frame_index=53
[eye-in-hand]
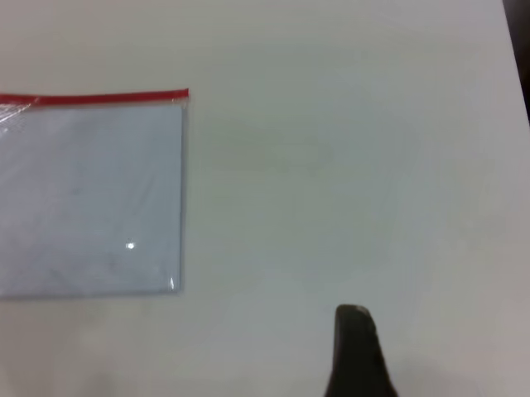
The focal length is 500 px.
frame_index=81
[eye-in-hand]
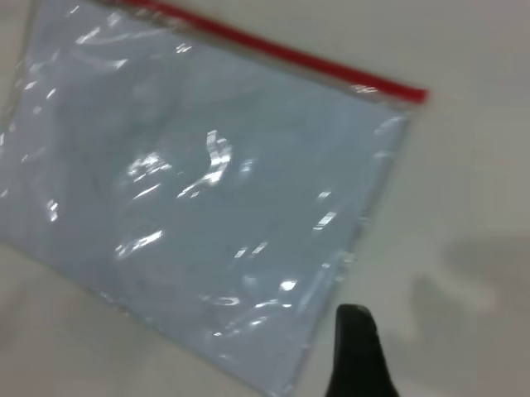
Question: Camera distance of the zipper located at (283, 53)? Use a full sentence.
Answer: As far as I can tell, the zipper located at (283, 53) is 37 cm from the camera.

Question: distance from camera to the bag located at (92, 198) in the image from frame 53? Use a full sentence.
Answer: The range from the camera to the bag located at (92, 198) in the image from frame 53 is 56 cm.

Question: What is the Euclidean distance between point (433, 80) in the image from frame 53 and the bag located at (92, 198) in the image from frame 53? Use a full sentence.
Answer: The distance of point (433, 80) in the image from frame 53 from the bag located at (92, 198) in the image from frame 53 is about 41 cm.

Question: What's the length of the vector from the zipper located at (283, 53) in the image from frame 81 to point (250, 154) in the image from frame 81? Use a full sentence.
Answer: distance from the zipper located at (283, 53) in the image from frame 81 to point (250, 154) in the image from frame 81 is roughly 8 cm

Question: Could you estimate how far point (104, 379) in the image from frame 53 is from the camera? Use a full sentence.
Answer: Along the camera's viewing axis, point (104, 379) in the image from frame 53 is 50 cm out.

